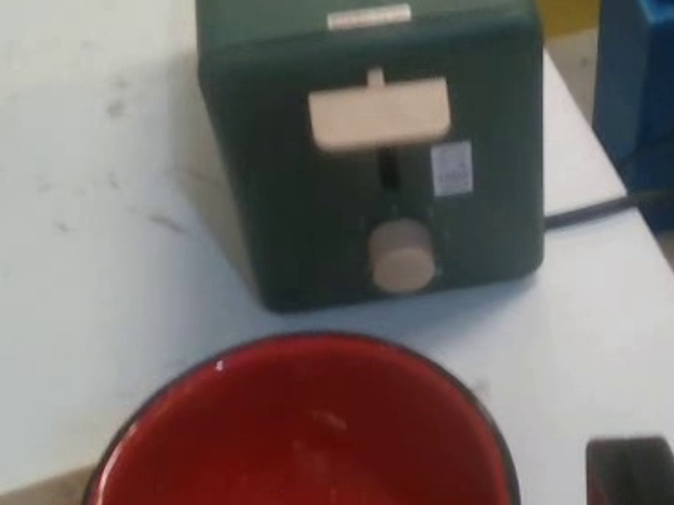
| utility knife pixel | Not in view |
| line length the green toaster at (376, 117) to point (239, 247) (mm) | 179 |
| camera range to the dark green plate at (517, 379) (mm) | Dark green plate not found |
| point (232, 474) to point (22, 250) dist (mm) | 194 |
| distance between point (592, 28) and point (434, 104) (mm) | 1155 |
